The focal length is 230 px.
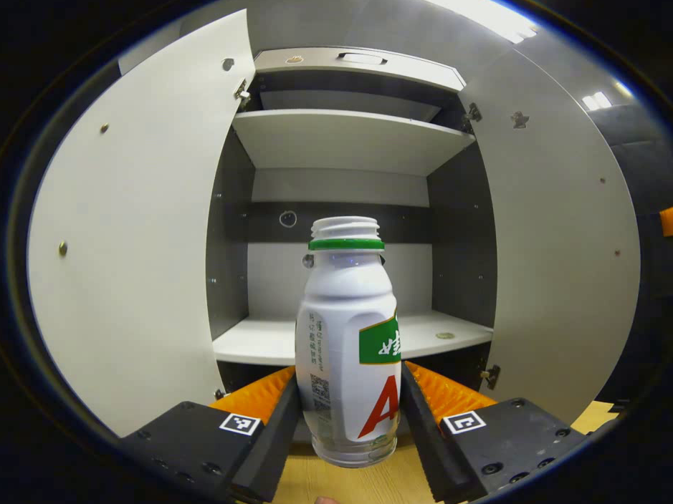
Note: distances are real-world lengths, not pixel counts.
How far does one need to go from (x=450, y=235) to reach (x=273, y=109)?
0.606 m

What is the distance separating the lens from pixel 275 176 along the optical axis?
1.900 feet

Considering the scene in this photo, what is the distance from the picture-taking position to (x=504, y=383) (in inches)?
9.85

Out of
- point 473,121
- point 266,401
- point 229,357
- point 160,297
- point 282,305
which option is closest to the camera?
point 266,401

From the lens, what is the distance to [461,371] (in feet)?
1.266

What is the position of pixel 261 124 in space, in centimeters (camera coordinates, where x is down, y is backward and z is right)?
(-28.4, -37.0, -15.1)

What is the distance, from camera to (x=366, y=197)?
23.74 inches

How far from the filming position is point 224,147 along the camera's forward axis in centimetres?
33.4

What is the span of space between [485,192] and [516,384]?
0.407m

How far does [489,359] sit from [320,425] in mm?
376

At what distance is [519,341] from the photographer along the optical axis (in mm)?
249

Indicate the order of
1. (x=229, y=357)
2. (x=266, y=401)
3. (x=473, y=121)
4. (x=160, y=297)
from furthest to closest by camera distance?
(x=473, y=121) → (x=229, y=357) → (x=160, y=297) → (x=266, y=401)

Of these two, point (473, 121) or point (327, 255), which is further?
point (473, 121)

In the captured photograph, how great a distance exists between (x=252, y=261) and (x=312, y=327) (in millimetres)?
499

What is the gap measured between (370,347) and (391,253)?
525 millimetres

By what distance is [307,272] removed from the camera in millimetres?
568

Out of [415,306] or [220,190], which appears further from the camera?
[415,306]

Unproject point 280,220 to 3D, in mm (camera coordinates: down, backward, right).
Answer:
(-93, -570, -143)

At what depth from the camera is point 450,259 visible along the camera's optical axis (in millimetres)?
510

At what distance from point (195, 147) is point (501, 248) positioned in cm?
49.7

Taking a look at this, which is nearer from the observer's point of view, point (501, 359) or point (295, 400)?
point (295, 400)

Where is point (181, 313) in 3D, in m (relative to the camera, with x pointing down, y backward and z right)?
(0.077, -0.211, -0.179)

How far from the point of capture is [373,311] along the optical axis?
0.293ft
